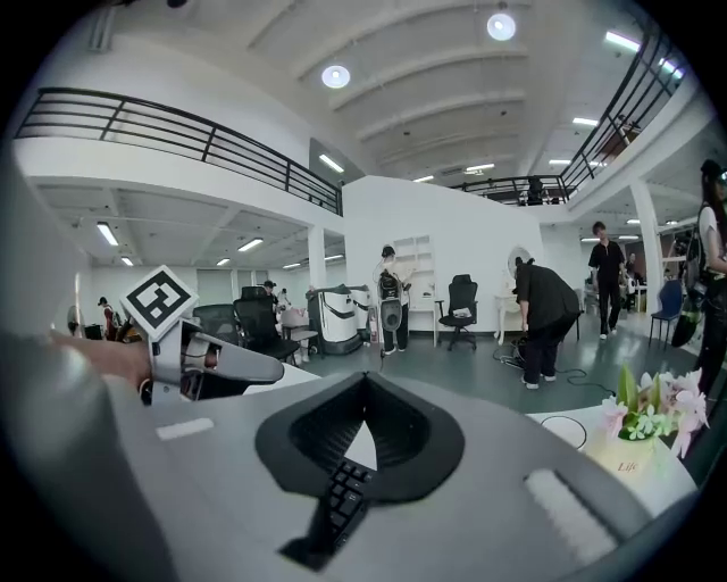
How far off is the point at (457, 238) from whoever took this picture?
Close to 2.77 meters.

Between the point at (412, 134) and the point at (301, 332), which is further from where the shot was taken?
The point at (412, 134) is the farther one.

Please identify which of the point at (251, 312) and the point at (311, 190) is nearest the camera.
The closer one is the point at (251, 312).

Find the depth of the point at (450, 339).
The camera is 2.74 meters from the point at (450, 339).

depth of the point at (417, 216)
I'd say 3.10 meters.

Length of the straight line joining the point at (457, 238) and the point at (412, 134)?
Roughly 4.54 meters in a straight line.

